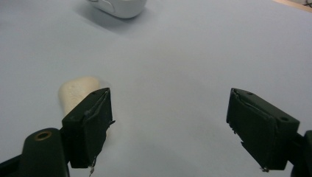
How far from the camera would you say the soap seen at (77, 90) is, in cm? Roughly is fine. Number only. 19
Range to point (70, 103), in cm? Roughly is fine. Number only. 18
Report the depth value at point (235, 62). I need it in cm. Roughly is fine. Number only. 25
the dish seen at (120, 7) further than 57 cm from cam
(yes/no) no
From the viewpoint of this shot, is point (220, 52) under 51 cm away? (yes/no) yes
